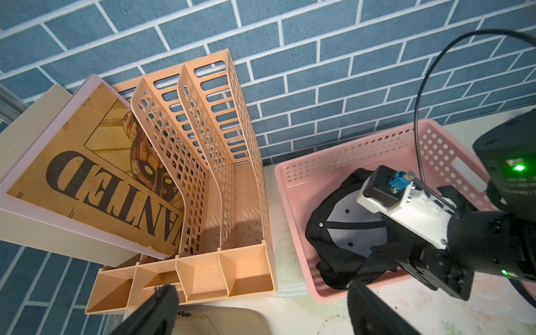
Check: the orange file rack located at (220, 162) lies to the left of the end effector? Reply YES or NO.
YES
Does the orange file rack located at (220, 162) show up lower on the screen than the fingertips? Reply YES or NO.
NO
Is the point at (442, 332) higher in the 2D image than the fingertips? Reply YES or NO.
NO
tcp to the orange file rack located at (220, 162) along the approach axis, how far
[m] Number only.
0.326
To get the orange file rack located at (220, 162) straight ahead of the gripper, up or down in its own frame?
down
